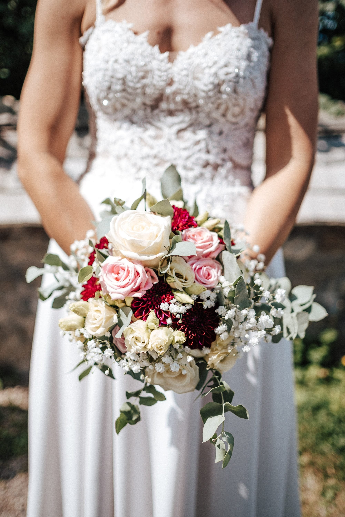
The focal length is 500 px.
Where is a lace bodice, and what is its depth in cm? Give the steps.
Position in the image: (174, 113)
Opposite edges: (89, 99), (255, 125)
Size in pixels = √((255 − 89)² + (125 − 99)²) = 168 px
Actual size ≈ 30.1 cm
Distance from the camera = focal length × actual size / size in pixels = 500 × 30.1 / 168 = 89.6 cm
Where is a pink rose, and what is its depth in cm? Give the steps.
Position in the image: (126, 278)
Opposite edges: (99, 275), (157, 281)
Size in pixels = √((157 − 99)² + (281 − 275)²) = 58 px
Actual size ≈ 7.2 cm
Distance from the camera = focal length × actual size / size in pixels = 500 × 7.2 / 58 = 62.1 cm
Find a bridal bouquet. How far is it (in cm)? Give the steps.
Position in the image: (171, 304)
Opposite edges: (47, 255), (303, 335)
Size in pixels = √((303 − 47)² + (335 − 255)²) = 268 px
Actual size ≈ 35.2 cm
Distance from the camera = focal length × actual size / size in pixels = 500 × 35.2 / 268 = 65.7 cm
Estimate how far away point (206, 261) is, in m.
0.654
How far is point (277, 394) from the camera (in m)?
0.955
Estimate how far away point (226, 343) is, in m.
0.655
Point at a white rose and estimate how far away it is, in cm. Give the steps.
Position in the image: (140, 236)
Opposite edges: (110, 228), (169, 244)
Size in pixels = √((169 − 110)² + (244 − 228)²) = 61 px
Actual size ≈ 7.7 cm
Distance from the camera = focal length × actual size / size in pixels = 500 × 7.7 / 61 = 63.1 cm
